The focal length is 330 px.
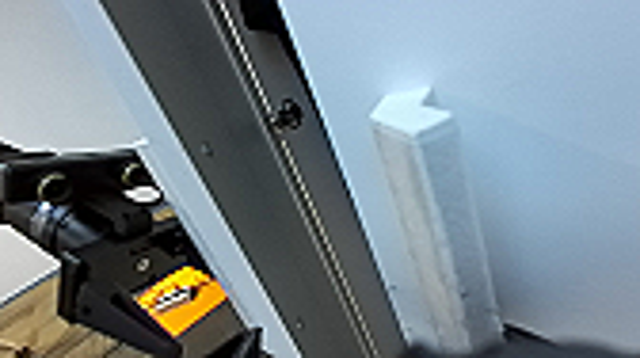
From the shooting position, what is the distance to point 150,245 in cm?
24.6

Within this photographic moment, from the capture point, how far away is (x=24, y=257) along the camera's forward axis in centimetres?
167.3

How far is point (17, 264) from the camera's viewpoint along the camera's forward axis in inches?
65.31

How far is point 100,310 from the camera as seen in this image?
0.684 feet

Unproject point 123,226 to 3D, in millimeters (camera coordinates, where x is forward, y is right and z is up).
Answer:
(232, -131, -31)

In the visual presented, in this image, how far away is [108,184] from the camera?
25.3 cm

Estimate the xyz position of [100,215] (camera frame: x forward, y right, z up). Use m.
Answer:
(0.236, -0.150, -0.024)

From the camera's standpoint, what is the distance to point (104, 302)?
0.209m

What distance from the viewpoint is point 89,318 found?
0.209 m

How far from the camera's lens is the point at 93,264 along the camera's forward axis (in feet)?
0.707

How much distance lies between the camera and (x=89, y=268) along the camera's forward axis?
0.703ft

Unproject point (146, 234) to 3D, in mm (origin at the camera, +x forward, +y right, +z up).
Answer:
(245, -121, -38)
